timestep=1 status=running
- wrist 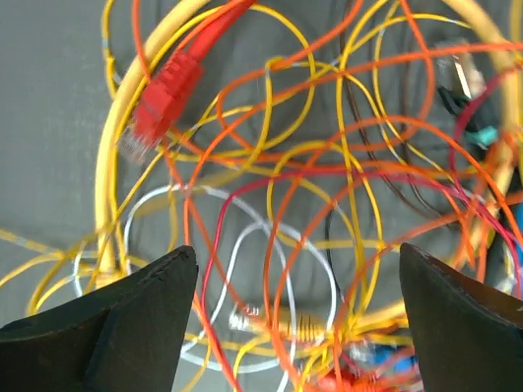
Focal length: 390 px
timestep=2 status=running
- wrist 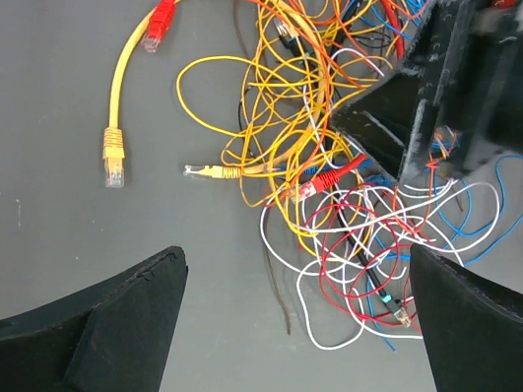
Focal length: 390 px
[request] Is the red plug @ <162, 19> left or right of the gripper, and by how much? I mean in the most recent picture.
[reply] About 4.0 inches left, I think.
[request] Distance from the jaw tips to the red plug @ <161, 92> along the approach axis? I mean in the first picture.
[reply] 1.3 inches from the fingertips.
